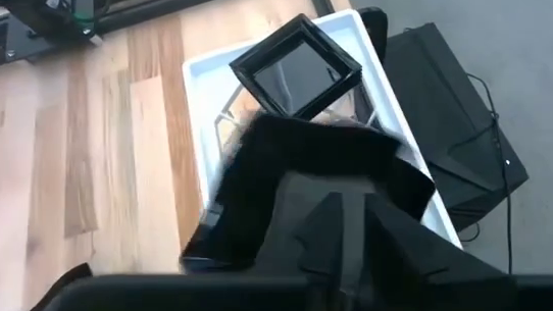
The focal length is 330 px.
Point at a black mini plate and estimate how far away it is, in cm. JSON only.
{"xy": [297, 71], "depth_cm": 22.3}
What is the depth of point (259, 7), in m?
0.476
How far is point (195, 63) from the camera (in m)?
0.249
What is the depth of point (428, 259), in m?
0.064
